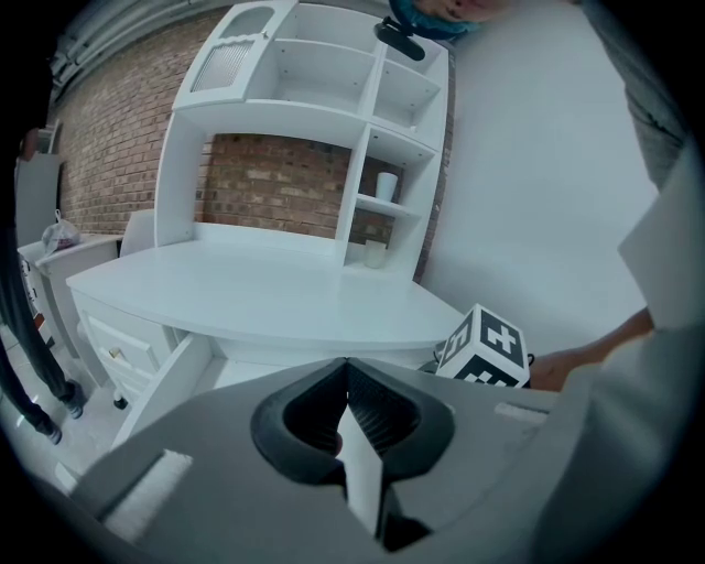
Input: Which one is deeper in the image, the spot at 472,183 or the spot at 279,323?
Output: The spot at 472,183.
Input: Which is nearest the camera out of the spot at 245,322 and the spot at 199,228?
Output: The spot at 245,322.
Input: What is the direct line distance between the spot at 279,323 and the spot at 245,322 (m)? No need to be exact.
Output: 0.05 m.
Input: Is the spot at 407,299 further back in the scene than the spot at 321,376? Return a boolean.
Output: True
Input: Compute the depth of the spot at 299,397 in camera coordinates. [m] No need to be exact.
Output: 0.06 m.
